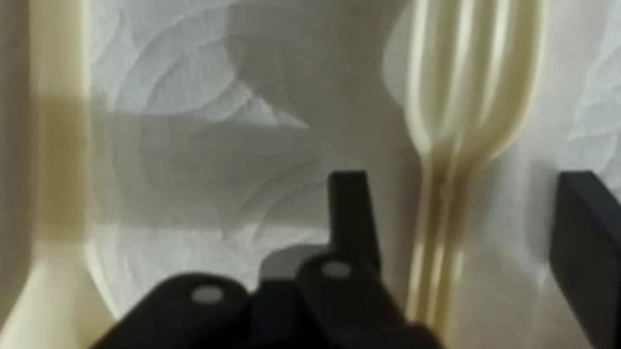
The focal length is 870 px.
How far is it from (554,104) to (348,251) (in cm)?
5.7

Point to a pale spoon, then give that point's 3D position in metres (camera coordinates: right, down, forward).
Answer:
[60,75], at (-0.049, -0.020, 0.170)

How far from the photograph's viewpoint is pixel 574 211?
157 millimetres

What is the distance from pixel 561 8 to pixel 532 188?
38 millimetres

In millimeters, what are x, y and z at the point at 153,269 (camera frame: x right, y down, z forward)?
(-34, 21, 191)

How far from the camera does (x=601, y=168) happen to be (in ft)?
0.58

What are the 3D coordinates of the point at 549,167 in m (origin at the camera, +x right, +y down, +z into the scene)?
(0.048, -0.002, 0.174)

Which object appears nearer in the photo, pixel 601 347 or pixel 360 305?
pixel 360 305

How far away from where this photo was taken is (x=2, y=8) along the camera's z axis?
0.17 m

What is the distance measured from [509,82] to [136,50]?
7.3 centimetres

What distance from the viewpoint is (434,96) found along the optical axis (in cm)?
16.3

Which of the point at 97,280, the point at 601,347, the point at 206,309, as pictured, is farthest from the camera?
the point at 97,280

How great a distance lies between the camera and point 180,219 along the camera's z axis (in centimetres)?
18.6

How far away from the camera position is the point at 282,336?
0.392ft

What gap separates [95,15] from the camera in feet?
0.56

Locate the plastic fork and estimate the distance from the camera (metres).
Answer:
(464, 115), 0.165 metres

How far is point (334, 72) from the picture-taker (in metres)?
0.17

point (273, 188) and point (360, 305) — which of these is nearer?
point (360, 305)
